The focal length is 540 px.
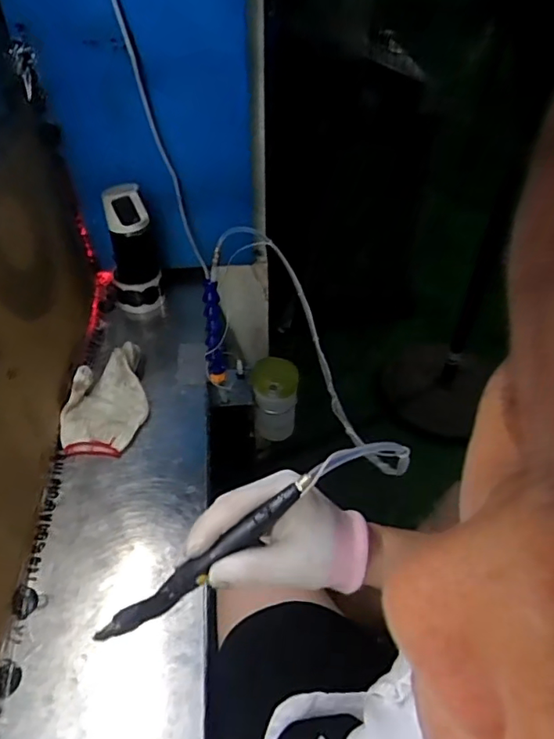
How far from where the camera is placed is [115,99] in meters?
0.790

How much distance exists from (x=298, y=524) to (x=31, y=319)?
489 millimetres

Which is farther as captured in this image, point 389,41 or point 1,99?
point 389,41

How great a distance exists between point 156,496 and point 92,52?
1.978 ft

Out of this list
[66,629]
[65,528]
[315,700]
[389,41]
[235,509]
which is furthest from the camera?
[389,41]

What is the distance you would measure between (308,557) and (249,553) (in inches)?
1.58

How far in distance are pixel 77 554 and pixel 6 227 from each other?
15.29 inches

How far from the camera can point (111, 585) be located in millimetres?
590

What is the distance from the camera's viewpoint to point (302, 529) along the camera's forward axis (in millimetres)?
355

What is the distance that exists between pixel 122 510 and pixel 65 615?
132mm

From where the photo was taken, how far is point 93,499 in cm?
66.9

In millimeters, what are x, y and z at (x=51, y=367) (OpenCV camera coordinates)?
(-307, -3, 740)

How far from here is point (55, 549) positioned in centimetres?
61.9

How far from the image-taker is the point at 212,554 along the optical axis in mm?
333

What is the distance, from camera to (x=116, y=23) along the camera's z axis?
2.339ft

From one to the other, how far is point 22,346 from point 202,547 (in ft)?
1.440

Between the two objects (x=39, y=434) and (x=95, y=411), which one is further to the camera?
(x=95, y=411)

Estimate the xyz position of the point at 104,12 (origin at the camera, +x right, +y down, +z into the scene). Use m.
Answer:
(-0.223, -0.462, 0.703)

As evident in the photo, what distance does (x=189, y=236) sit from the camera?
970 millimetres

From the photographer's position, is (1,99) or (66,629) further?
(1,99)

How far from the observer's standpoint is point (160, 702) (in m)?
0.512

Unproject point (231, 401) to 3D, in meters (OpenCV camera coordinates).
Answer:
(-0.073, 0.052, 0.873)

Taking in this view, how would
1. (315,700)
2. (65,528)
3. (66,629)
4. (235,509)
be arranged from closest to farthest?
(235,509) < (315,700) < (66,629) < (65,528)
